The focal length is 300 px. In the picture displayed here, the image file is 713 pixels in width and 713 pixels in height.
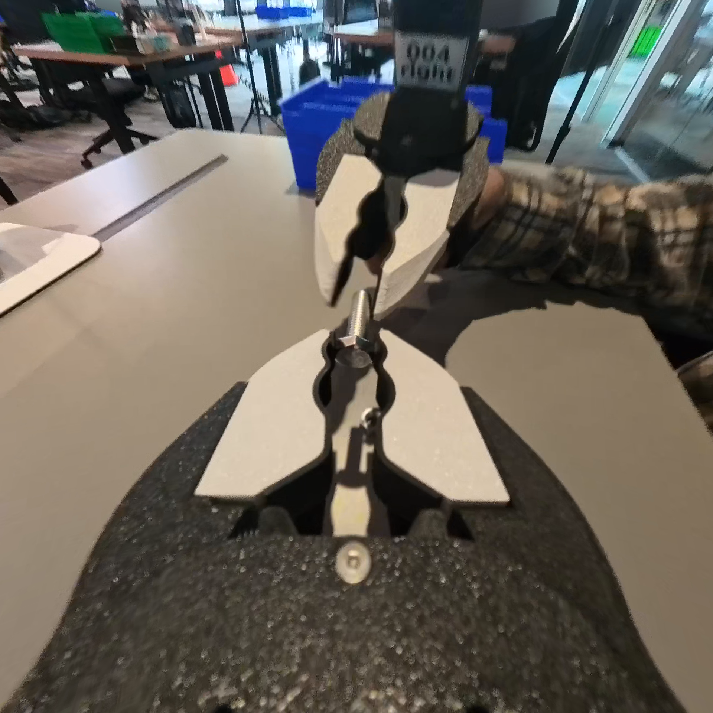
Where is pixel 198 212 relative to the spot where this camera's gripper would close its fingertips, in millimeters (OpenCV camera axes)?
(-211, -184, 258)

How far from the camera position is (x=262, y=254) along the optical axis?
340 mm

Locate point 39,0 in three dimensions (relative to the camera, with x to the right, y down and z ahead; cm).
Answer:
(-207.3, -232.8, 195.4)

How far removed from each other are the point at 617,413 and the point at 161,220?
0.517m

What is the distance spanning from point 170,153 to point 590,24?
1604 millimetres

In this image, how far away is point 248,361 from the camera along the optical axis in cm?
24.0

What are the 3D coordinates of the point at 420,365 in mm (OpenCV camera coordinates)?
(22, 3, 103)

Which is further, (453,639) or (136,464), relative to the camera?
(136,464)

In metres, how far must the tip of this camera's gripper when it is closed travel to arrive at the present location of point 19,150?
4.246

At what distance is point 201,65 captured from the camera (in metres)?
2.006

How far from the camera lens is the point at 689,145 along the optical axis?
2451 millimetres

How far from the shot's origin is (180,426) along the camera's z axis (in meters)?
0.201

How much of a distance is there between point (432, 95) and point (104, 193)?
481 mm

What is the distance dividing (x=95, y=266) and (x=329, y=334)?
33.9 cm

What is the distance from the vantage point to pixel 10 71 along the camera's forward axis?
2.960m

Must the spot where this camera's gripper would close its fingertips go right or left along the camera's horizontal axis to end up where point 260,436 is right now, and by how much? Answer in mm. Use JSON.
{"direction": "left", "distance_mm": 24}

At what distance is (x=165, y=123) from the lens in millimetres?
3271

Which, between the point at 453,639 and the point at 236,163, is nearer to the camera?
the point at 453,639

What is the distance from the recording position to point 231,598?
0.148 ft

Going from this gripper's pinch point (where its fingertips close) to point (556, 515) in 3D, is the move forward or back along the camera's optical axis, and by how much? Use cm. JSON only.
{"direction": "back", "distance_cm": 8.3}

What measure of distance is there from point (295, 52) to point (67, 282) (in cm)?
546.9

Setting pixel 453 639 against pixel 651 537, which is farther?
pixel 651 537

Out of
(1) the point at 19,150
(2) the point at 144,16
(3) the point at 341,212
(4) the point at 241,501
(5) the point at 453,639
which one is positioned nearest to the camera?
(5) the point at 453,639

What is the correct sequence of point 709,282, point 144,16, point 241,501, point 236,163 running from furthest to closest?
point 144,16, point 236,163, point 709,282, point 241,501

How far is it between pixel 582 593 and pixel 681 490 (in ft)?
0.700

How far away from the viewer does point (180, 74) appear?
6.090ft

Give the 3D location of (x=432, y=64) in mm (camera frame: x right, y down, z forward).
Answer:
(43, -164, 168)
